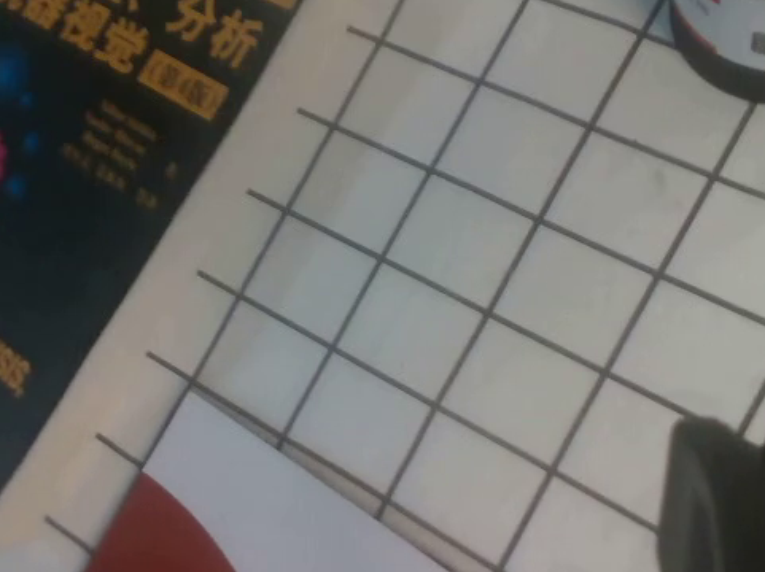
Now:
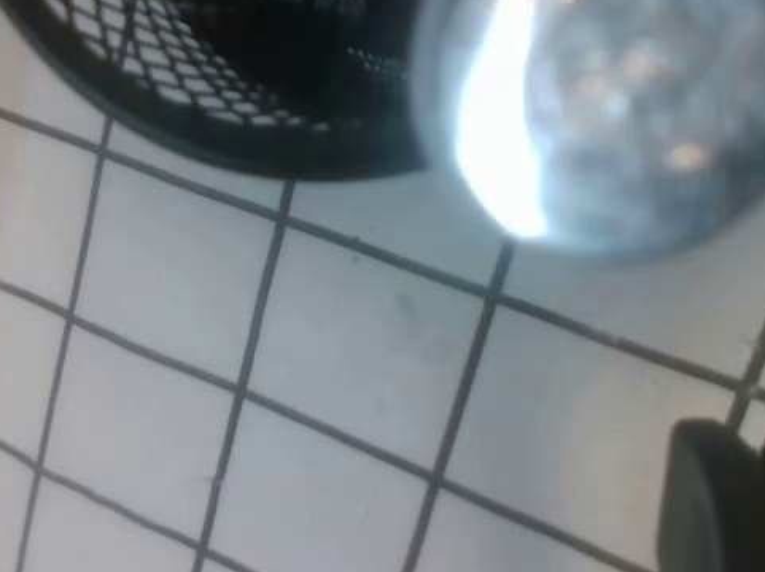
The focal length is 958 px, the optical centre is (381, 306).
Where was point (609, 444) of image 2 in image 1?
out of view
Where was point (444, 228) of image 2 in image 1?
[691, 139]
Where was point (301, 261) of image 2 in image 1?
[597, 151]
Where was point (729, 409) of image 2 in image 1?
out of view
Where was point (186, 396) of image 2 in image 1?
[500, 221]
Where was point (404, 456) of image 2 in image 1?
[641, 262]
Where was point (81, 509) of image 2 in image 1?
[404, 286]
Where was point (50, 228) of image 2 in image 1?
[428, 118]
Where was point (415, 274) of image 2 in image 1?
[669, 162]
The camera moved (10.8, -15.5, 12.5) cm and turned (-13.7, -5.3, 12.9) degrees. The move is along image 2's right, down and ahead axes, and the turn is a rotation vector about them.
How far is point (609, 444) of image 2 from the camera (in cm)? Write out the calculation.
Match in image 1: out of view, so can't triangulate
Estimated depth ≈ 18.5 cm
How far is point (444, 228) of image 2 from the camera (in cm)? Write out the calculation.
Match in image 1: (691, 139)
Lens distortion: small
Corrected for the turn = (691, 139) rotated by (13.7, 5.3, -12.9) degrees = (744, -208)
Disparity in y = -208 − 228 = -436 px
Pixels from centre = -208 − 306 = -514 px
Depth = (focal length × move down − pixels from centre × move ahead) ÷ disparity = (958 × (-15.5) − (-514) × 12.5) ÷ (-436) = (-14849 − (-6425)) ÷ (-436) = -8424 ÷ (-436) = 19.3 cm
